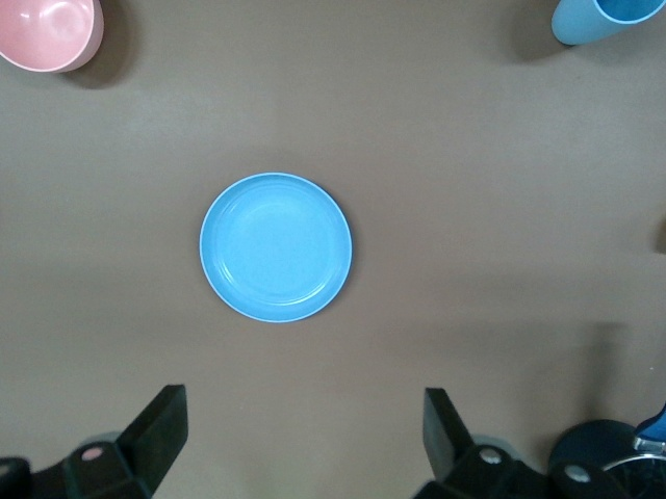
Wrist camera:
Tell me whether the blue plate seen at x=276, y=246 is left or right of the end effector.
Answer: left
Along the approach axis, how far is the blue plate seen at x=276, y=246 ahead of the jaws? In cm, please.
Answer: 39.0
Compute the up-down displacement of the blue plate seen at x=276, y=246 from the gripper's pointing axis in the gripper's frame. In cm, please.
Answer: up 2.1
